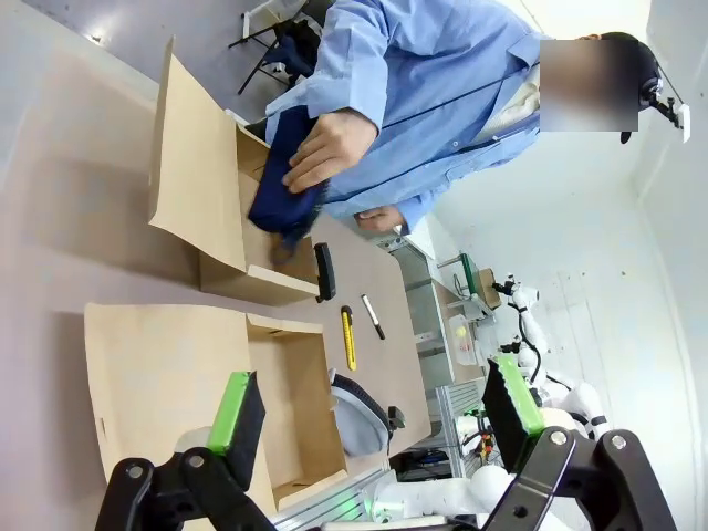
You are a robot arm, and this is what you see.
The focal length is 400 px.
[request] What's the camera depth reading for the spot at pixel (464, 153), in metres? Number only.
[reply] 0.78
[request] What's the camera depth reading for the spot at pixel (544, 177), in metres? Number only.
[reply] 3.02
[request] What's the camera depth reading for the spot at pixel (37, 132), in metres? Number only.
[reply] 0.33
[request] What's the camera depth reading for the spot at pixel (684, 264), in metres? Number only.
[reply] 2.36
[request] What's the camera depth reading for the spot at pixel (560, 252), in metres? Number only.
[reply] 3.13
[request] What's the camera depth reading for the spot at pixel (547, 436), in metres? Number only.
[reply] 0.09
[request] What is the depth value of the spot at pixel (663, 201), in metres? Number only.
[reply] 2.54
